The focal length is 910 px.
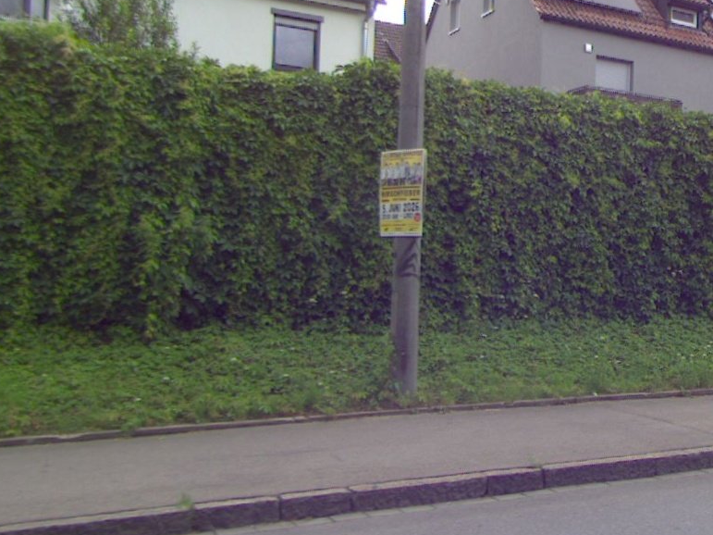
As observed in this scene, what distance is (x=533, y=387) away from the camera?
9713 millimetres

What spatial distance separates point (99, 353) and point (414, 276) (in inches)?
139

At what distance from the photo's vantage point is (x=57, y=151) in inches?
403

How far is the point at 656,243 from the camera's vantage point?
12.4 meters

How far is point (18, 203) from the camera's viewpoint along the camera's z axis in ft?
33.2

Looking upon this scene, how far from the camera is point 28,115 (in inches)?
402

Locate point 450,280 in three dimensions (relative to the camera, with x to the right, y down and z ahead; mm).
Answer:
(1174, 162, 11310)

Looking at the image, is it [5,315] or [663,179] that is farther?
[663,179]

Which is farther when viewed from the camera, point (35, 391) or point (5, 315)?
point (5, 315)

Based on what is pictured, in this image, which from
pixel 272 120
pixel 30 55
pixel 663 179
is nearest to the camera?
pixel 30 55

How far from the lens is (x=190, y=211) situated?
10.5m

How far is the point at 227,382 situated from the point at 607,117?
641cm

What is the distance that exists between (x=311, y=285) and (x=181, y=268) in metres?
1.44

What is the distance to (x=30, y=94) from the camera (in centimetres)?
1022

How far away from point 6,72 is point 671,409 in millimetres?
7490

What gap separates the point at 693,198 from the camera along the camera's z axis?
41.9ft

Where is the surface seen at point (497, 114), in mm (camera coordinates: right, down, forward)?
(1839, -1931, 11848)

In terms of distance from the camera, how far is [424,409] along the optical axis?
29.3ft

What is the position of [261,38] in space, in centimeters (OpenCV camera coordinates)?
(-213, -521, 2244)

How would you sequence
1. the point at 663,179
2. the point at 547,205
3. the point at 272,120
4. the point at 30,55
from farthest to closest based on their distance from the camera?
the point at 663,179, the point at 547,205, the point at 272,120, the point at 30,55

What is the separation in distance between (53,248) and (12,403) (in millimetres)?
2022

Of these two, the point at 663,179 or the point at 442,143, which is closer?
the point at 442,143

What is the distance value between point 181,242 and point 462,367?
3.24m
